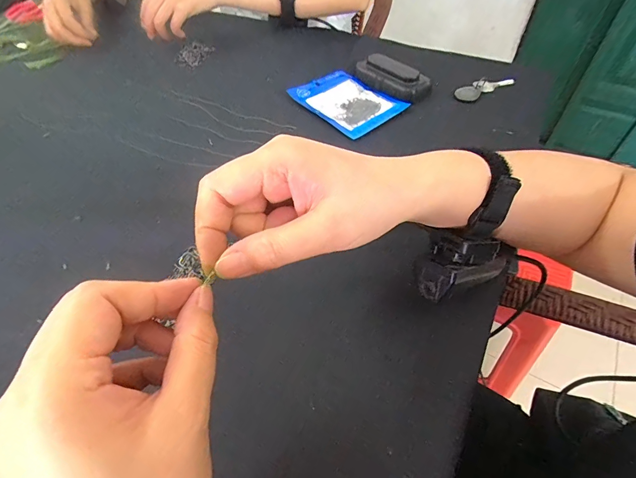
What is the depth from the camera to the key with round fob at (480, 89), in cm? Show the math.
Opposite edges: (458, 100), (512, 78)
Physical span across the line of sight: about 7.8 cm
Span in pixels = sqrt((512 - 458)^2 + (100 - 78)^2) = 58 px
Focal length: about 350 px
Depth = focal length * physical span / span in pixels = 350 * 7.8 / 58 = 47.1 cm
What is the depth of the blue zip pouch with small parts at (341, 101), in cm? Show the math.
Opposite edges: (286, 91), (410, 105)
Physical span across the line of sight: about 16.4 cm
Span in pixels = sqrt((410 - 286)^2 + (105 - 91)^2) = 125 px
Depth = focal length * physical span / span in pixels = 350 * 16.4 / 125 = 45.9 cm
